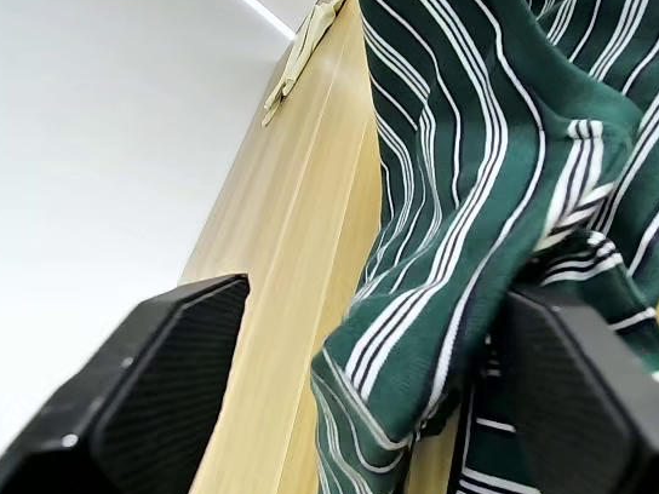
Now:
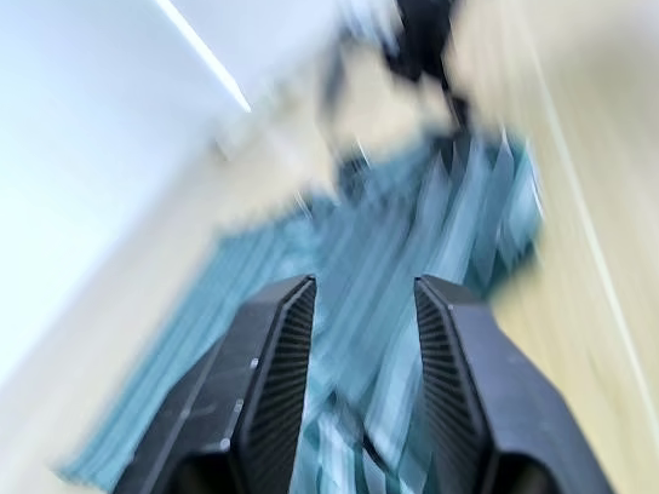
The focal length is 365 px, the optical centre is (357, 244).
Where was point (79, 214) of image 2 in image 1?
[186, 205]
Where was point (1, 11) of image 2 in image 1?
[60, 18]
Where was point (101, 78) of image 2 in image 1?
[168, 62]
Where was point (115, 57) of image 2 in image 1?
[175, 36]
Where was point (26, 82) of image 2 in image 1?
[104, 86]
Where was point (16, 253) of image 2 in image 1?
[142, 253]
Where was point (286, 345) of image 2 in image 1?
on the gripper
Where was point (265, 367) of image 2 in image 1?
on the gripper
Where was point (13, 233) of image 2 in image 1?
[135, 234]
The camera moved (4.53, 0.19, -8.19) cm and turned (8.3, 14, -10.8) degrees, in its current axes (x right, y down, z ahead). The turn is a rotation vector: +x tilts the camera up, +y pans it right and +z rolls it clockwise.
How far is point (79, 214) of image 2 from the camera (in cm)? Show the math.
Same point in image 1: (186, 205)
Lens distortion: small
Without the rotation = (186, 205) rotated by (-8.3, -14, 10.8) degrees = (72, 211)
Shift in x = 72 - 79 = -7 px, too small to triangulate
Depth by eye ≈ 72.9 cm
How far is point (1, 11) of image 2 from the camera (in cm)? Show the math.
Same point in image 1: (60, 18)
Lens distortion: too large to triangulate
Depth by eye ≈ 67.3 cm
